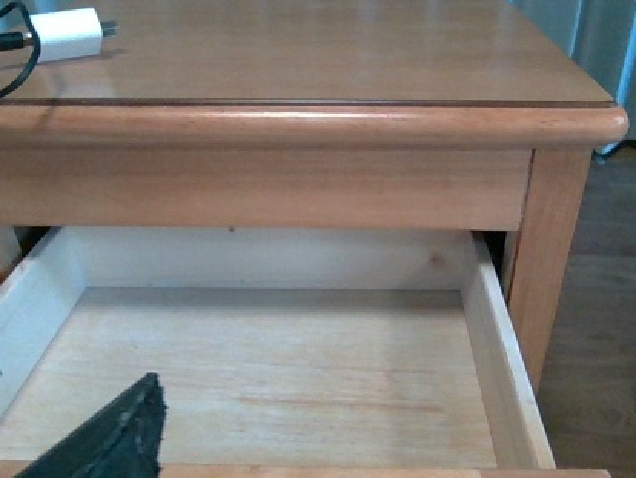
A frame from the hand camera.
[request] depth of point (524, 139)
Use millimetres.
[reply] I'd estimate 366 mm.
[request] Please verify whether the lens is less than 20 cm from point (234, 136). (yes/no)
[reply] no
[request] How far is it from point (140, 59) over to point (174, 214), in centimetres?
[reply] About 12.9 cm.
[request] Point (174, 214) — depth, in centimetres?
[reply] Its depth is about 42.2 cm.
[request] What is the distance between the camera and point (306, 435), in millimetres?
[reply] Estimated at 404 mm.
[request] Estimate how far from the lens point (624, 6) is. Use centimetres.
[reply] Roughly 135.8 cm from the viewpoint.
